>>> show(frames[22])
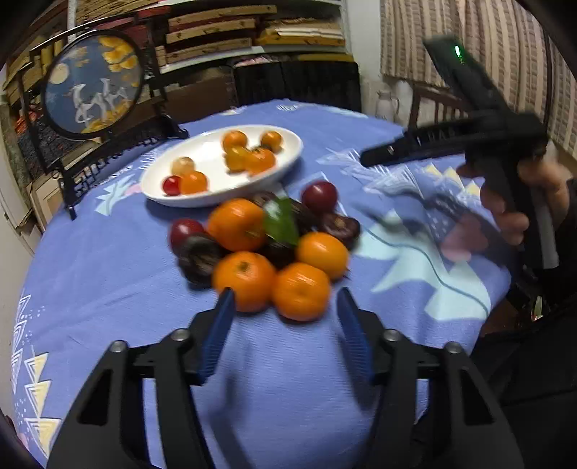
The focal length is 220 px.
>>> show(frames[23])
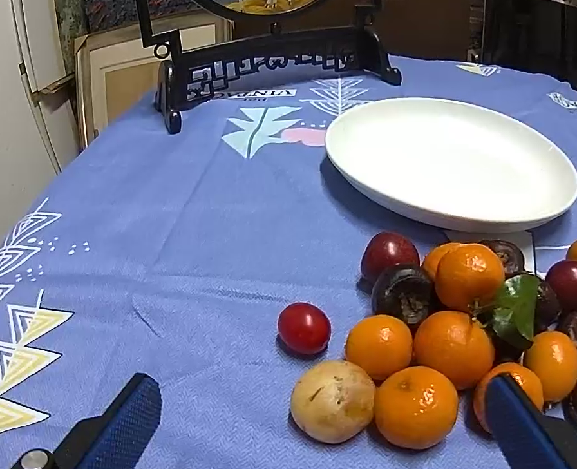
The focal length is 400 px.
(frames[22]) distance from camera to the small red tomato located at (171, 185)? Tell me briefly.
Roughly 0.264 m from the viewpoint.
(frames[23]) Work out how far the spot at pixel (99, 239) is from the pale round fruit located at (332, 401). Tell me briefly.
They're about 0.259 m apart.
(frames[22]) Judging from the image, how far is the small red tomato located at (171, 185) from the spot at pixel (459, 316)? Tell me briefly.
My estimate is 0.338 m.
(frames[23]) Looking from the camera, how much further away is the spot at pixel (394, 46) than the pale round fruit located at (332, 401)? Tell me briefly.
Roughly 1.089 m.
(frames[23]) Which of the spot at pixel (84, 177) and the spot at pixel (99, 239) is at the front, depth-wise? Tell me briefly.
The nearer one is the spot at pixel (99, 239).
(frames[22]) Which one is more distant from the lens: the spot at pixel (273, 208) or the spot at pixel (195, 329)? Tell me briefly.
The more distant is the spot at pixel (273, 208).
